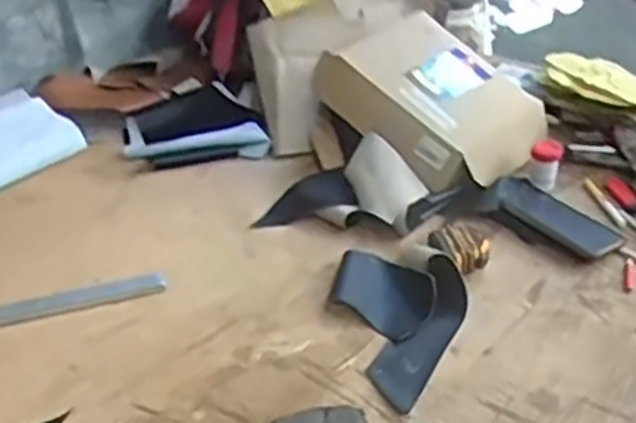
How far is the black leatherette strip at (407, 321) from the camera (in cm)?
96.9
